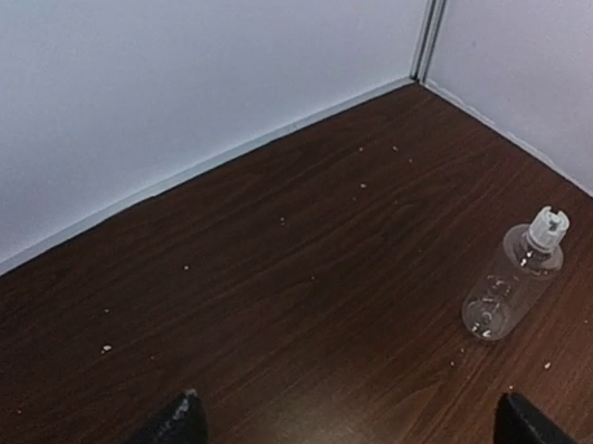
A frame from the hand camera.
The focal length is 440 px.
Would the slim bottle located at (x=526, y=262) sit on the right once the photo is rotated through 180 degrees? No.
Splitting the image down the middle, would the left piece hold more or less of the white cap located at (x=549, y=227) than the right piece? Less.
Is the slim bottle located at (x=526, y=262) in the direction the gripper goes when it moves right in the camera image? Yes.
